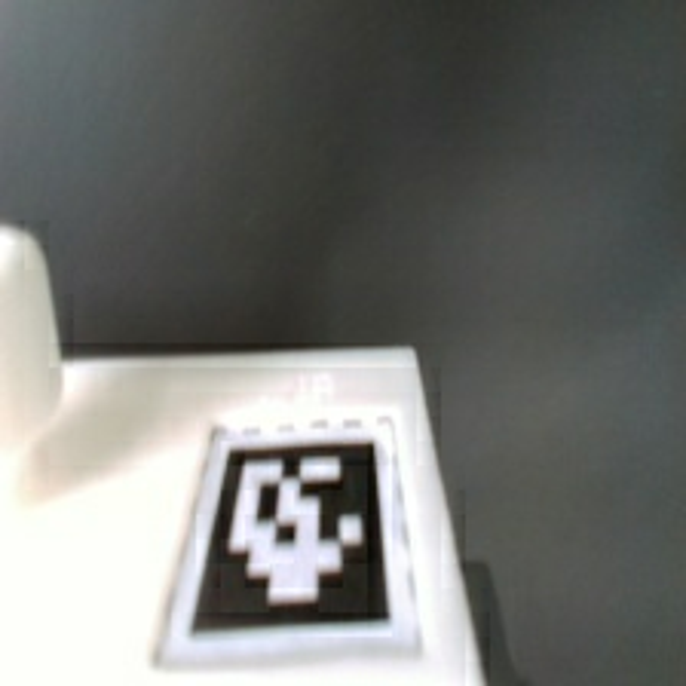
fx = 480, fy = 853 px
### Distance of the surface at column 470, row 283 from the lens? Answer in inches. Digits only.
4.8

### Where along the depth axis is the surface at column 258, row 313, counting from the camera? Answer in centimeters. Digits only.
12.1

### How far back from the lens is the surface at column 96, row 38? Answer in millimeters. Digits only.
106

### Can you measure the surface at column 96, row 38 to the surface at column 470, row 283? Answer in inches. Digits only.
3.6

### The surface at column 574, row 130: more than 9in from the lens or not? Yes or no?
No.

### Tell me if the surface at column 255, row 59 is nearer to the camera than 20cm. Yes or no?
Yes.

